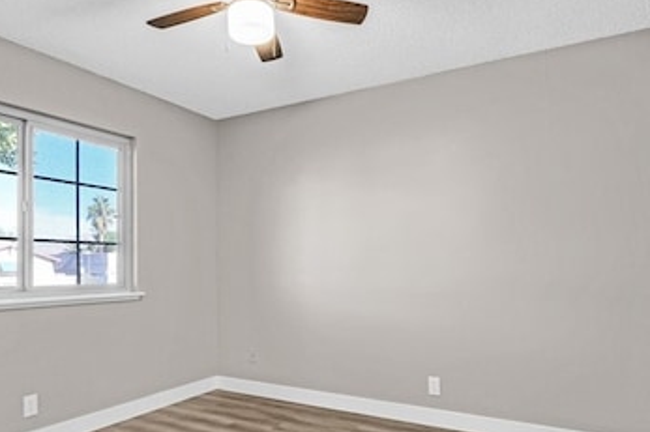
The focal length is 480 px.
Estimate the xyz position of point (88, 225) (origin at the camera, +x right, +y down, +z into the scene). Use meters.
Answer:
(-1.76, 0.09, 3.60)

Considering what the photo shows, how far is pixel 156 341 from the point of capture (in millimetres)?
3844

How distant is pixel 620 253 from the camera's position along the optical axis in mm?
2888

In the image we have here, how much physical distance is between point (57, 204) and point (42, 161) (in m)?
0.30

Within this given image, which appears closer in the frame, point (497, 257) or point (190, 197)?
point (497, 257)

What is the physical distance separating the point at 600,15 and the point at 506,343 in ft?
6.57

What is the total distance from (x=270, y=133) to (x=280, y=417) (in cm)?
240

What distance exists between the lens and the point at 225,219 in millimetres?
4547

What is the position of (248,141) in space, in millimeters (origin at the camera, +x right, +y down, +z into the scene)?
(-699, -652, 4479)

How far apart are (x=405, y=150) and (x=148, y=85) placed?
201cm

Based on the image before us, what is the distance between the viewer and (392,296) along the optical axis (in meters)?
3.63

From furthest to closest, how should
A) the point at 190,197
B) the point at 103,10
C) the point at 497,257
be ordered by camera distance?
the point at 190,197 → the point at 497,257 → the point at 103,10

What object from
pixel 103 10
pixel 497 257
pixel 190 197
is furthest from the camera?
pixel 190 197

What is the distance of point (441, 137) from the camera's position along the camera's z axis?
3558 mm

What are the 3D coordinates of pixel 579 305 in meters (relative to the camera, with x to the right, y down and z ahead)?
(1.58, 0.57, 2.97)

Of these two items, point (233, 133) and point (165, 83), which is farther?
point (233, 133)

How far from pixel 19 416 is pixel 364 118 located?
124 inches

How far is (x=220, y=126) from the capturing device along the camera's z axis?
464 cm

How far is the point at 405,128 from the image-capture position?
3.71m

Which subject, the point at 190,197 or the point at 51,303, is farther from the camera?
the point at 190,197

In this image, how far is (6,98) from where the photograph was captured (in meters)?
3.04

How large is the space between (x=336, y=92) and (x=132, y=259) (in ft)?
6.87

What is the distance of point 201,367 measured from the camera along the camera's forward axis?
4233 mm
